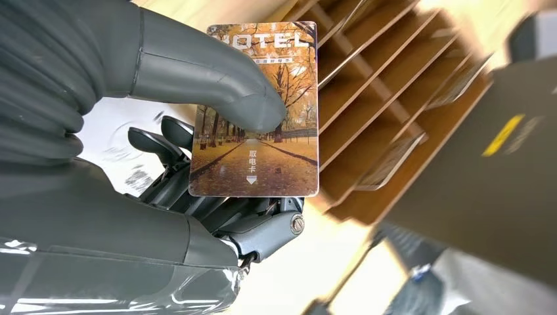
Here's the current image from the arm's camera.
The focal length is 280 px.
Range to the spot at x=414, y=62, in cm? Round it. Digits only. 27
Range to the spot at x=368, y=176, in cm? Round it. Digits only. 23
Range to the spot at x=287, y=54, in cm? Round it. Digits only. 13
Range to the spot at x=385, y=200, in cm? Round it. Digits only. 24
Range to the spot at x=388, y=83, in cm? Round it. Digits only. 27
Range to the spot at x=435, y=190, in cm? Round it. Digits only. 38
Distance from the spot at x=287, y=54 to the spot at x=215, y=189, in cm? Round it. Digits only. 7
